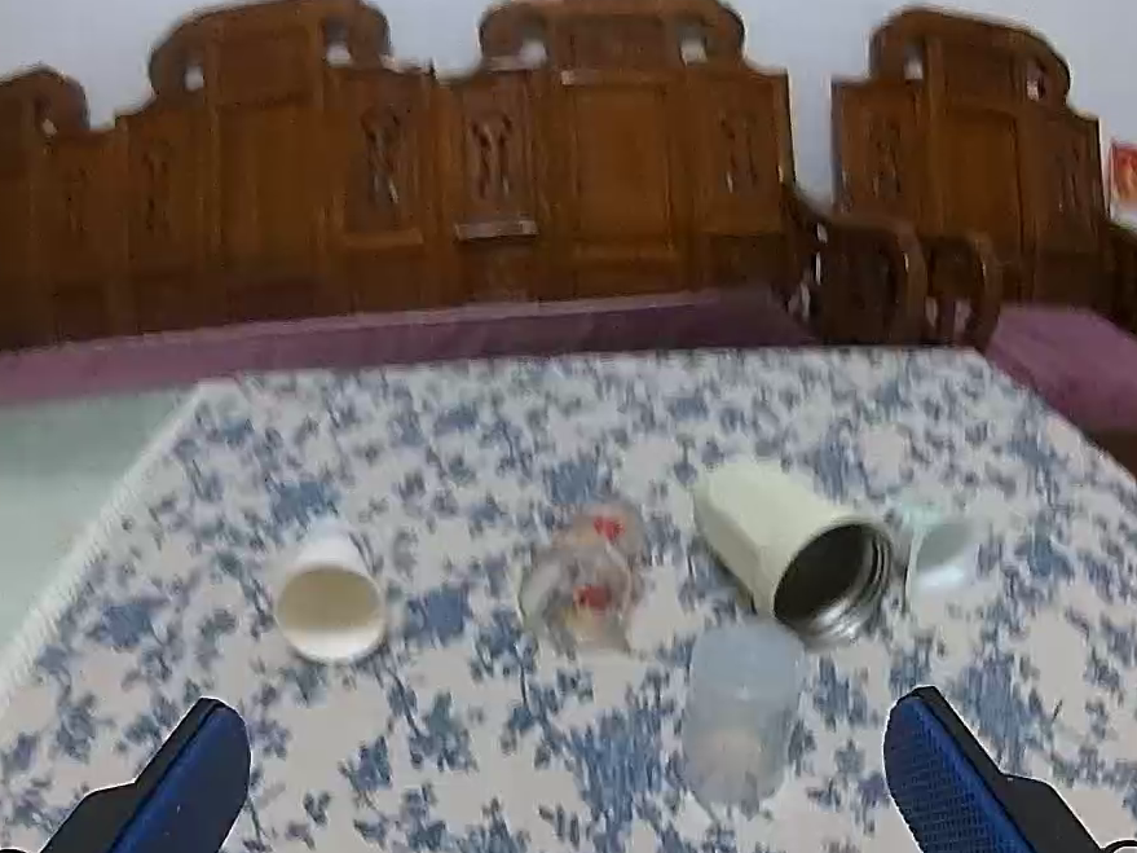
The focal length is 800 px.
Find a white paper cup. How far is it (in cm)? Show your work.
Location: (329, 599)
Edges: (302, 544), (352, 661)
Apparent size = √((352 - 302)² + (661 - 544)²) = 127 px
Real size ≈ 8.0 cm
Depth = focal length × real size / apparent size = 800 × 8.0 / 127 = 50.4 cm
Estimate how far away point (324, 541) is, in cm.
49.3
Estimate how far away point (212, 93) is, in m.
1.382
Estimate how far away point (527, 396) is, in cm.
82.9
